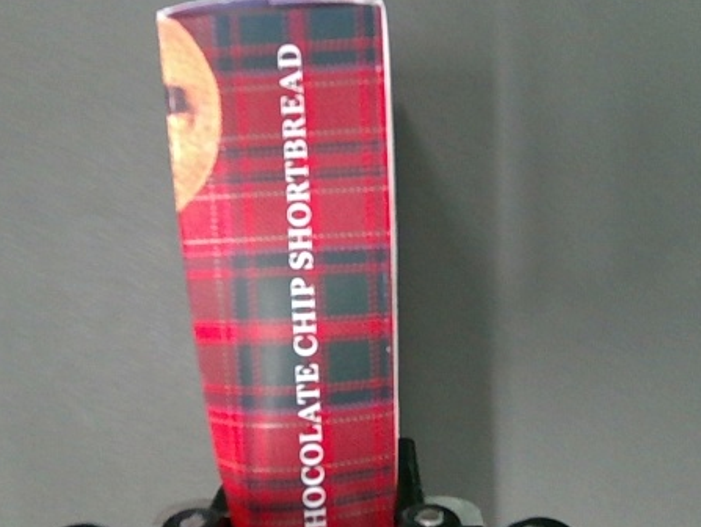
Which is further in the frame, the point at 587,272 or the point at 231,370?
the point at 587,272

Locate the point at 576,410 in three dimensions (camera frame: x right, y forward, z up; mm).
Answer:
(80, 212, -52)

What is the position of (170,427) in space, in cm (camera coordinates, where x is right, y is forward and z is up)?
(-6.5, 21.9, -5.9)

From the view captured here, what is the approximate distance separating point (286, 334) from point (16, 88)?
148 millimetres

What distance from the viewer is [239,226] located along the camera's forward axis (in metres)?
0.113

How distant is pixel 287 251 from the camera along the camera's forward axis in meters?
0.114

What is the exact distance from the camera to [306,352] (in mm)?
117

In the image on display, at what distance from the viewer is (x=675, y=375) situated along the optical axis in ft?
0.683

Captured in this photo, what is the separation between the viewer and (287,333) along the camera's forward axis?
11.6 centimetres

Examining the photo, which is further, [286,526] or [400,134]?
[400,134]

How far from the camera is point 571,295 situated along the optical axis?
205 mm

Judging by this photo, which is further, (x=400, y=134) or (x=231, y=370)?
(x=400, y=134)

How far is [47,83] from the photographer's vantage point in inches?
7.90

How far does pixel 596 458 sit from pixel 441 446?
0.056 metres

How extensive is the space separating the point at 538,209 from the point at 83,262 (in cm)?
15.5

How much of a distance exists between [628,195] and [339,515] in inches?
5.58

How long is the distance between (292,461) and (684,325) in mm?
153

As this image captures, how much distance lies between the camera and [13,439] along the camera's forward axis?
0.730 feet

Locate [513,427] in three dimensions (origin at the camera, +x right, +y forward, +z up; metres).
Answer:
(0.058, 0.213, -0.058)

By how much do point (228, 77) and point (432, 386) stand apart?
138mm

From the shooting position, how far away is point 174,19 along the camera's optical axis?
108 mm
